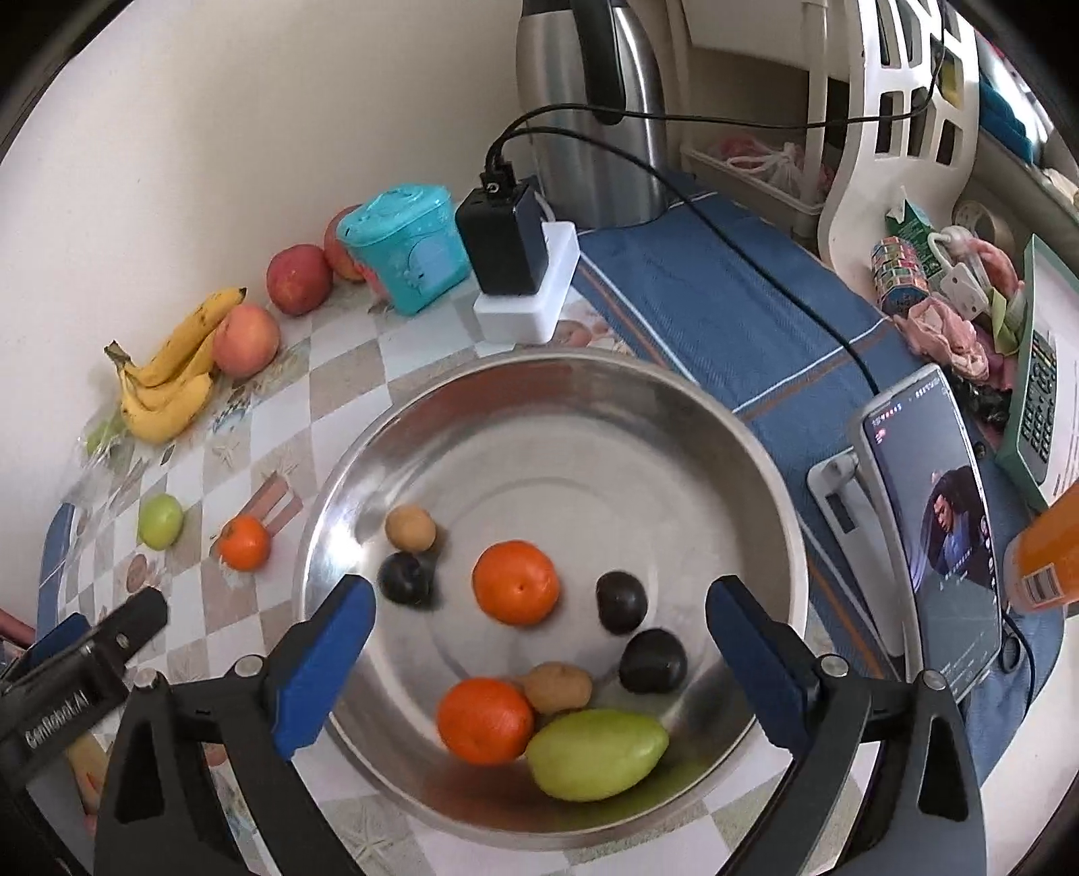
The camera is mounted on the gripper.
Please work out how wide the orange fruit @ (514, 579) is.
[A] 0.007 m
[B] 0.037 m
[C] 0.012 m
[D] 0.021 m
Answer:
[B] 0.037 m
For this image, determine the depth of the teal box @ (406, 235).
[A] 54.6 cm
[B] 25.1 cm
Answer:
[B] 25.1 cm
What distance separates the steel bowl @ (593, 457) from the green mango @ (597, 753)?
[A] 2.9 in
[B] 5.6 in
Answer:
[B] 5.6 in
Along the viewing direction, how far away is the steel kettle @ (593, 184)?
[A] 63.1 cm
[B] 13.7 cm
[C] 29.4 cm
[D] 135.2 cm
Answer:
[C] 29.4 cm
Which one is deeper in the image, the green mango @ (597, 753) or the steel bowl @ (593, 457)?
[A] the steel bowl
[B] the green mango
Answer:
[A] the steel bowl
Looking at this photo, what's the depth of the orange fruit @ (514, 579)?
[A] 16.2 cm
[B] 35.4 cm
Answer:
[A] 16.2 cm
